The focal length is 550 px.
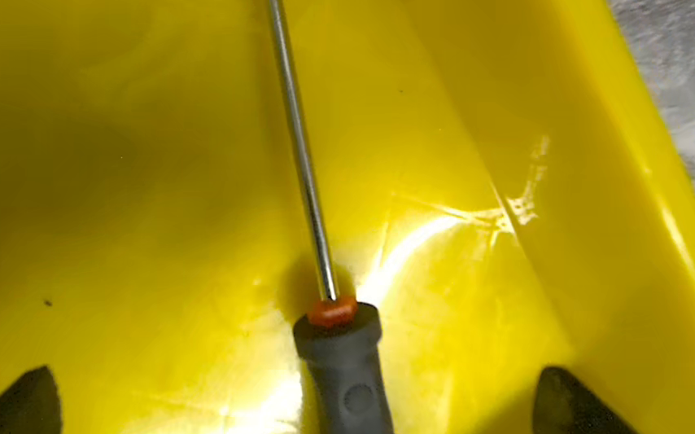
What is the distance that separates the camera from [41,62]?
144 millimetres

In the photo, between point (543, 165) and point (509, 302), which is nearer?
point (543, 165)

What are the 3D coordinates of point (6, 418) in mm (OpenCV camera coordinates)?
(-50, 27, 83)

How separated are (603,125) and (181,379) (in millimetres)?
132

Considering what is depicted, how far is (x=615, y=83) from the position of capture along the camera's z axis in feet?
0.357

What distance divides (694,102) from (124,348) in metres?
0.208

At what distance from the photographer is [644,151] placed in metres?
0.112

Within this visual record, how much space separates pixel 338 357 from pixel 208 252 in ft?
0.154

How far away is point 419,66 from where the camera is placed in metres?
0.171

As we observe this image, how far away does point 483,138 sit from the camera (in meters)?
0.169

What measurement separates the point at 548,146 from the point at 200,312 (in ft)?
0.351

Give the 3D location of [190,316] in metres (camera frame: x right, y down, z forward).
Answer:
(-0.048, 0.026, 0.168)

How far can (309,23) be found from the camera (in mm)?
161

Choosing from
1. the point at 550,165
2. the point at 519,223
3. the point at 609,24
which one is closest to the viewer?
the point at 609,24

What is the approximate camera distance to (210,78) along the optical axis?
0.514 feet

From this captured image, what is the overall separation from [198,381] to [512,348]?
0.101 m

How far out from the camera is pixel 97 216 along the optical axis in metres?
0.156

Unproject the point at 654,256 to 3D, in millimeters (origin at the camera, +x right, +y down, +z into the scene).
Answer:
(64, 6, 124)

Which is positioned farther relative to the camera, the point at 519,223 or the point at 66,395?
the point at 519,223

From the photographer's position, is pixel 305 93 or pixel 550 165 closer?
pixel 550 165

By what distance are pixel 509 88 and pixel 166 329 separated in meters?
0.116

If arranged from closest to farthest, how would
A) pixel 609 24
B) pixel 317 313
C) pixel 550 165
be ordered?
pixel 609 24
pixel 550 165
pixel 317 313

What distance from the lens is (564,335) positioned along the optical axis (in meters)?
0.199
